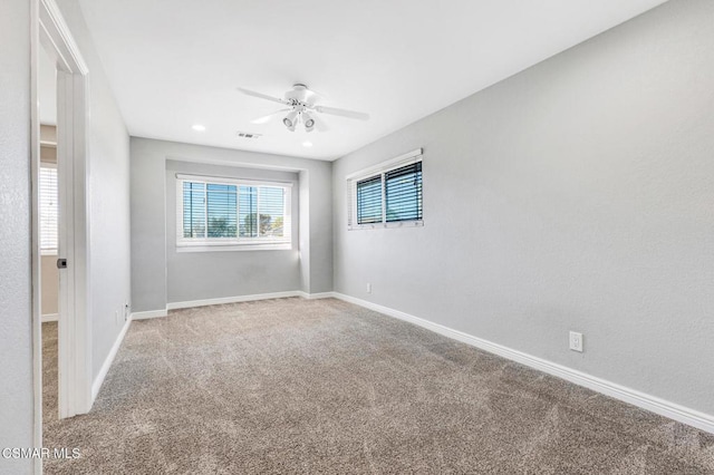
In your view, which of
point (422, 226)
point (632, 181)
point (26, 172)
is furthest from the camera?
point (422, 226)

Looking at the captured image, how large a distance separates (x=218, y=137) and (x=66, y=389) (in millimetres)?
3448

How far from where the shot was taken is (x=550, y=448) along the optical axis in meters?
1.70

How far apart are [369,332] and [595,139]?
2.70 meters

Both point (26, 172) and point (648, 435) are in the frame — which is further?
point (648, 435)

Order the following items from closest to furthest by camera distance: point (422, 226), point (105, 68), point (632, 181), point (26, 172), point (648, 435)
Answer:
point (26, 172) < point (648, 435) < point (632, 181) < point (105, 68) < point (422, 226)

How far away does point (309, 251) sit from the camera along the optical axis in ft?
18.9

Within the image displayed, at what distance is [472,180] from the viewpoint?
130 inches

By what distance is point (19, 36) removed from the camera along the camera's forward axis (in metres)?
1.17

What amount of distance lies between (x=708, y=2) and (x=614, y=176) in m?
0.99

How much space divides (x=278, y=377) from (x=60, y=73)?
2415 mm

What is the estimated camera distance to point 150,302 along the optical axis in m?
4.55

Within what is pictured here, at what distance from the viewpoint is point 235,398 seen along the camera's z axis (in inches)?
88.5

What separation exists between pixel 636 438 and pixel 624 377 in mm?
507

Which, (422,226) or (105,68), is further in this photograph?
(422,226)

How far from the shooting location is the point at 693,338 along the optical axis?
1.91m

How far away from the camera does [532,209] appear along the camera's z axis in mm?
2750

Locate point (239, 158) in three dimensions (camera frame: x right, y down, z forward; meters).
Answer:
(-1.84, -1.23, 5.27)

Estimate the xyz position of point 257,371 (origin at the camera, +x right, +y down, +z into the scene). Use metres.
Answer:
(-0.80, 1.07, 2.69)

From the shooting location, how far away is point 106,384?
247cm

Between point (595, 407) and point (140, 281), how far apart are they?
16.4 ft

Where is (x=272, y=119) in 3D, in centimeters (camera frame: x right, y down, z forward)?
(-97, -135, 387)

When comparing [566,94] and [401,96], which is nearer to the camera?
[566,94]
